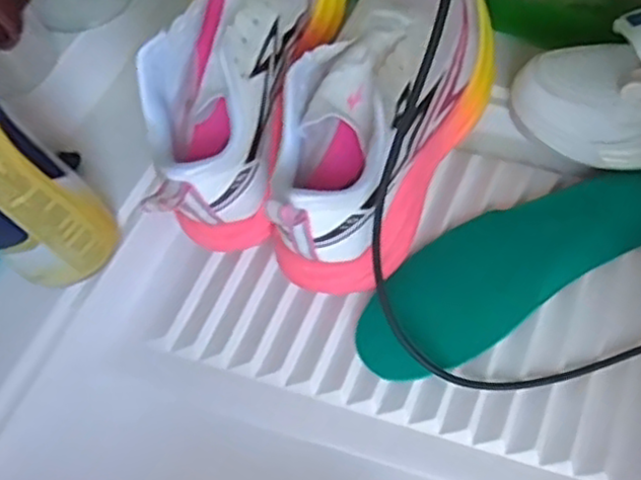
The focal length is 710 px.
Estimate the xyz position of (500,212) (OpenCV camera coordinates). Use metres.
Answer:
(0.131, -0.020, 0.498)

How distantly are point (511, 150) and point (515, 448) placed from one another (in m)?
0.235

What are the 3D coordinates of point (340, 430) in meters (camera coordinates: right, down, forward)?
(0.015, 0.123, 0.458)

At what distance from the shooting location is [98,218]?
49.7 cm

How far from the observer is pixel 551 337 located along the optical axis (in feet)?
1.449

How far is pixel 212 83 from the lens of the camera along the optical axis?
1.660 feet

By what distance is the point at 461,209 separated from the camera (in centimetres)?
50.8

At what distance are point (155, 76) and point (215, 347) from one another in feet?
0.592

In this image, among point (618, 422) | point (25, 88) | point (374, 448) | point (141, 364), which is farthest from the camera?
point (25, 88)

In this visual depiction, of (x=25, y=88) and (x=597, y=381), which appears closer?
(x=597, y=381)

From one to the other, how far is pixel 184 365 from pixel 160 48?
207 millimetres

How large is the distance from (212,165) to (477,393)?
0.216 m

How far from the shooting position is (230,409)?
495 millimetres

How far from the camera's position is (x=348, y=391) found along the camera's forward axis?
18.19 inches

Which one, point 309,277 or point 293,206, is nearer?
point 293,206

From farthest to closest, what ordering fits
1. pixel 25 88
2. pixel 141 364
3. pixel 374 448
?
pixel 25 88
pixel 141 364
pixel 374 448

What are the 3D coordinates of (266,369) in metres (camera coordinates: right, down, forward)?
(-0.032, 0.087, 0.491)

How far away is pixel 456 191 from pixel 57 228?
0.843 ft

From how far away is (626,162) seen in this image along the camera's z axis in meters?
0.467

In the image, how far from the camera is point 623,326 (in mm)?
429

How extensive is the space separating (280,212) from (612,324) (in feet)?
0.729

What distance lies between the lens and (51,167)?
1.520 ft

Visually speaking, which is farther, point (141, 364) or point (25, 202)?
point (141, 364)
